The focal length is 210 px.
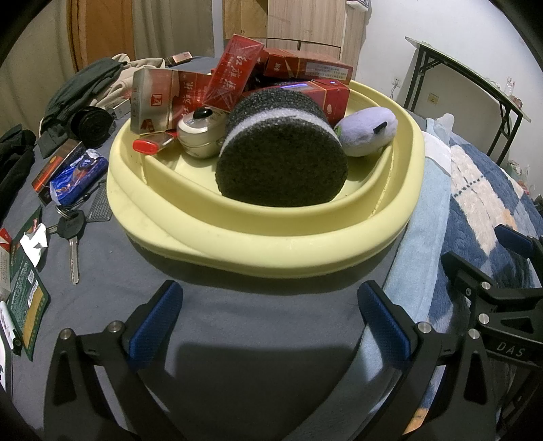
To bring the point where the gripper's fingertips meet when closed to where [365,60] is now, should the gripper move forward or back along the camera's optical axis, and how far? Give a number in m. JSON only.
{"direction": "forward", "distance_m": 1.097}

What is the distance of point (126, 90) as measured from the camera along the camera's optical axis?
23.2cm

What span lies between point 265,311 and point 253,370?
0.031m

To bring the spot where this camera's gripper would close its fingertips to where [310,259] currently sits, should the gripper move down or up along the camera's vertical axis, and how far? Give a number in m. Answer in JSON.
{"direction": "up", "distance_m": 0.021}

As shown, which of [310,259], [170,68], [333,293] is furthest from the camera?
[170,68]

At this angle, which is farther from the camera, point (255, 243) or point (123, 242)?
point (123, 242)

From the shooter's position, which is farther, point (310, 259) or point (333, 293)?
point (333, 293)

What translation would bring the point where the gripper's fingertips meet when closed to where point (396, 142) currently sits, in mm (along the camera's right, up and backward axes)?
(105, 100, -8)

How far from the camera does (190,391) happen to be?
0.235 feet

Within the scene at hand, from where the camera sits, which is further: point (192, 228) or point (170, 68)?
point (170, 68)

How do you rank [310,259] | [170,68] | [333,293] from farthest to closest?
[170,68], [333,293], [310,259]

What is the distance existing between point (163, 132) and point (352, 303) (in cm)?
17.7

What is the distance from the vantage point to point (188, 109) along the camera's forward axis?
0.139 metres

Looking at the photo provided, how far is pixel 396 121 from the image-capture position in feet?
0.389

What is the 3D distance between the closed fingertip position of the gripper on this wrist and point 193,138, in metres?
0.111

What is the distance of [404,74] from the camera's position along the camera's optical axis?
1093 mm

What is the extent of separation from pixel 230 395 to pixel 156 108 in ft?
0.608

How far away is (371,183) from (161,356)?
0.148m

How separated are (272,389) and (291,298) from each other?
0.049 meters

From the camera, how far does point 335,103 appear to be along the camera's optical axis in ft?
0.429

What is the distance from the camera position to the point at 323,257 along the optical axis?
8.0 cm

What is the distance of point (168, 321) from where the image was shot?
83 millimetres

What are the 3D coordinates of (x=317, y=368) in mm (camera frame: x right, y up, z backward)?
(24, -71, -82)

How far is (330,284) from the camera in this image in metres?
0.107

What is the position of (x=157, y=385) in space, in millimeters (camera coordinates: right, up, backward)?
(-56, -83, -70)

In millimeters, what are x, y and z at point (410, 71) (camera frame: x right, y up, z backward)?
(1139, 1219, -1041)

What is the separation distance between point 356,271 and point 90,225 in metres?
0.193
